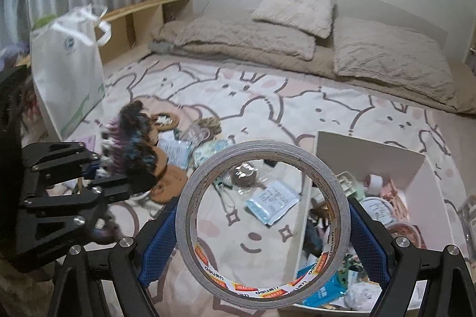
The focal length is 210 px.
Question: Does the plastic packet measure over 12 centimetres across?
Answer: no

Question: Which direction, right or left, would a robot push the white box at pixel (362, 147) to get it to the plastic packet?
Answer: left

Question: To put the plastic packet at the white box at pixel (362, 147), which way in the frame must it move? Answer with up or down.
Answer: up

